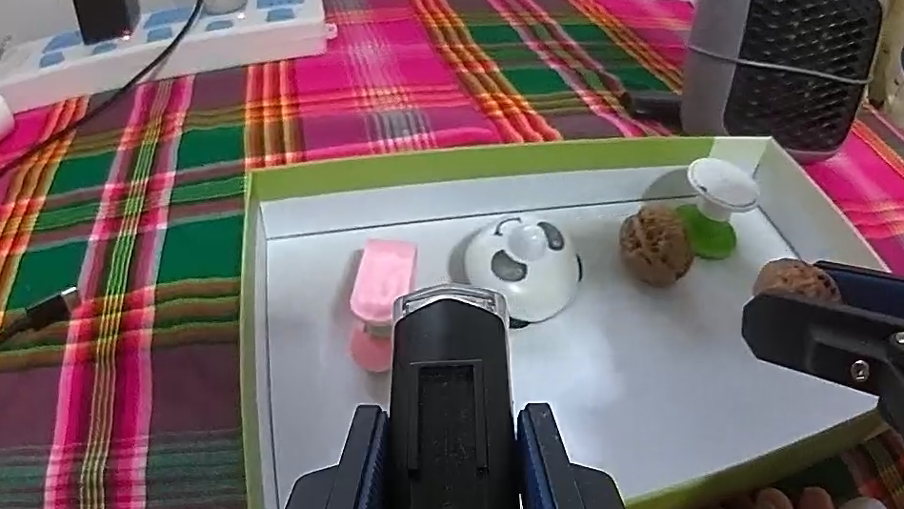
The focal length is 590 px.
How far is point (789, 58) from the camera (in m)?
0.247
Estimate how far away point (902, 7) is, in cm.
52.0
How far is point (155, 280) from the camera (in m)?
0.211
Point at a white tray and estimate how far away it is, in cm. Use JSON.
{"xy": [642, 387], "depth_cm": 19.0}
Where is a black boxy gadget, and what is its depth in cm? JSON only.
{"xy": [448, 437], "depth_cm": 10.7}
